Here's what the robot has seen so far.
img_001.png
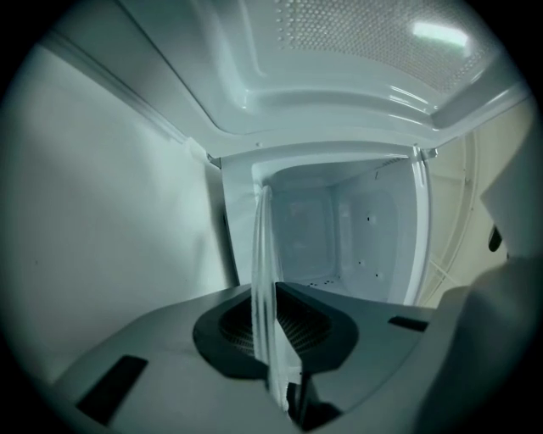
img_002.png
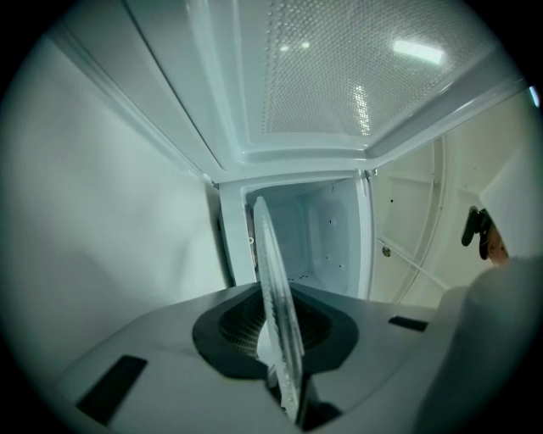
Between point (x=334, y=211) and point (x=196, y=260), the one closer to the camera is point (x=196, y=260).
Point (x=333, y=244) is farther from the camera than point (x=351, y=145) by 20 cm.
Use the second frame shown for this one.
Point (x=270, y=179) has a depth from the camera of 16 cm.
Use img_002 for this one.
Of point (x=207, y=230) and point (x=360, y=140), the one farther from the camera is point (x=207, y=230).
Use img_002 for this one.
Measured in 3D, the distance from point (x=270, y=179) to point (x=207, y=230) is 11 cm.
